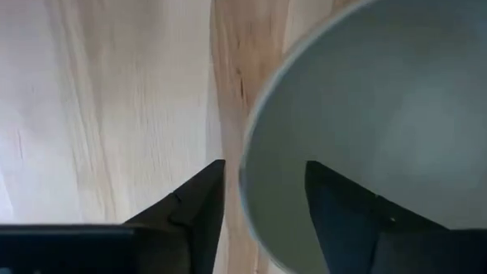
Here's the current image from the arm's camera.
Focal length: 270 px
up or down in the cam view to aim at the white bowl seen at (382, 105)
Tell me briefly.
Move the hand up.

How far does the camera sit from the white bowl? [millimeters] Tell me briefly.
Somewhere near 161 millimeters.

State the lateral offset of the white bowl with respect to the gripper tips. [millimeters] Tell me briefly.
Looks like 72 millimeters right.

